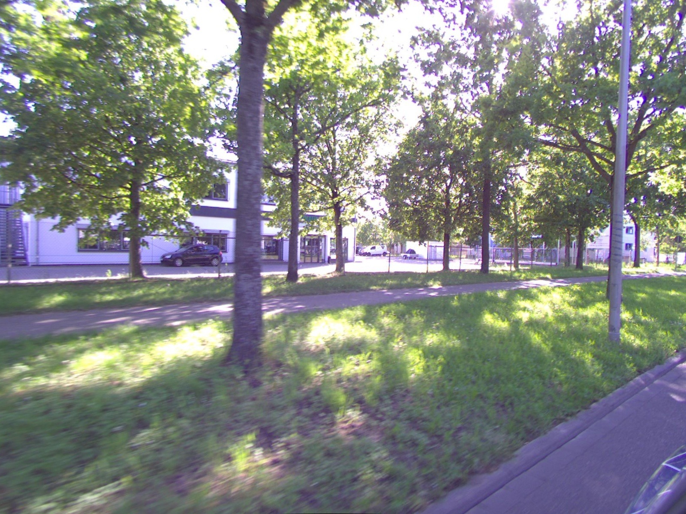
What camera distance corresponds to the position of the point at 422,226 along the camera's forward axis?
25.6m

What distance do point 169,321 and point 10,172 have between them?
9649mm

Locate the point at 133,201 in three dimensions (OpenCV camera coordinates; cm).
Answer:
(-733, -189, 1477)

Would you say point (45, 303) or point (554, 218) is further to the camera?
point (554, 218)

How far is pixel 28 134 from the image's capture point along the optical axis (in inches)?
477

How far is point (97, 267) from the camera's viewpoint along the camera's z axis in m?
25.0

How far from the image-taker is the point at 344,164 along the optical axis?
56.5 feet

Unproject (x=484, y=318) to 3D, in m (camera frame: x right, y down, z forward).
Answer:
(2.69, 1.14, 8.20)

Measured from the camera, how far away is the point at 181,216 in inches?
1200

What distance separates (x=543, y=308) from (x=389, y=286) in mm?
4866

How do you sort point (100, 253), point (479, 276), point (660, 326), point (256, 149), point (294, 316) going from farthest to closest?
point (100, 253) > point (479, 276) > point (660, 326) > point (294, 316) > point (256, 149)

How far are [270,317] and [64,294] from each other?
5071 mm

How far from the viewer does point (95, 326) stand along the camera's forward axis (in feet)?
19.4

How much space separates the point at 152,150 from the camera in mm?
12712

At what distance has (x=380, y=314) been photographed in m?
8.03

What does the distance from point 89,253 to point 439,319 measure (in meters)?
25.9

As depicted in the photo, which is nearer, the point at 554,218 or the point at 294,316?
the point at 294,316

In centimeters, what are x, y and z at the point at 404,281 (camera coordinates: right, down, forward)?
(219, 85, 1520)

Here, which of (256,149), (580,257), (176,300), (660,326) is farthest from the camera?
(580,257)

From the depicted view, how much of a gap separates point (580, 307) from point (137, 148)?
1264 centimetres

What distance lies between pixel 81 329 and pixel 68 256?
2403 cm

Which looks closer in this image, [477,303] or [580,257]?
[477,303]

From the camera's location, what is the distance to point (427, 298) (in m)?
10.3
